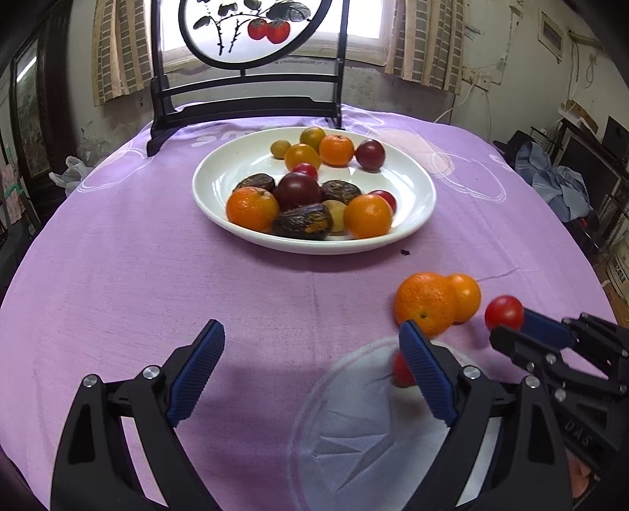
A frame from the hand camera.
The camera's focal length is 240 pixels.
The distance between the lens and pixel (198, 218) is 8.6 in.
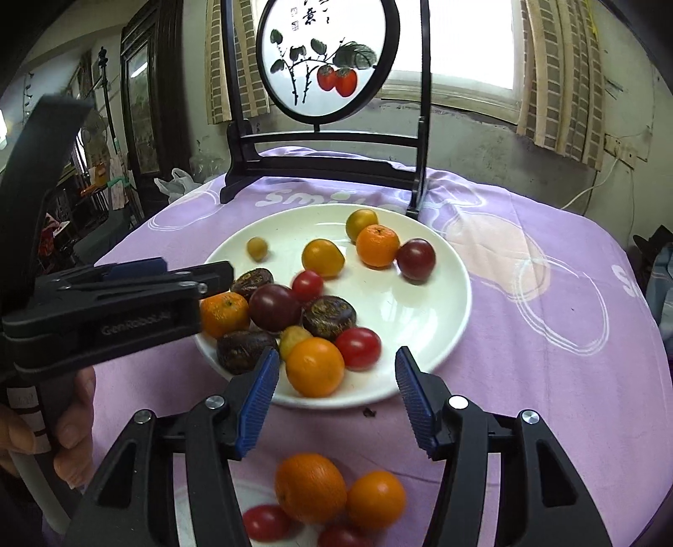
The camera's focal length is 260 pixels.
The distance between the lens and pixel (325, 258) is 9.3 in.
